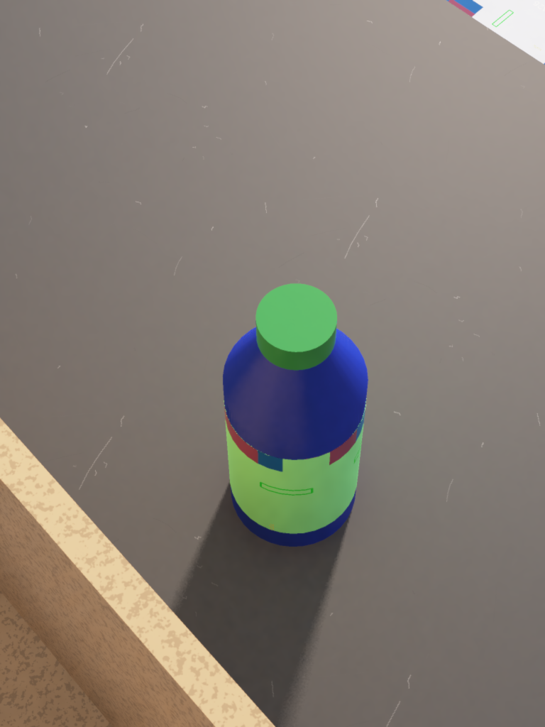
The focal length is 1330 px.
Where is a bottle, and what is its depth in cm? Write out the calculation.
Pixel: (294, 419)
Endpoints: (225, 414), (364, 414)
Apparent span = 364 - 225 = 139 px
True span ≈ 5.5 cm
Distance from the camera = focal length * true span / apparent span = 1330 * 5.5 / 139 = 52.6 cm
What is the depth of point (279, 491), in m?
0.553
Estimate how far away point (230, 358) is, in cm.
52.8
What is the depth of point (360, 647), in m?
0.577
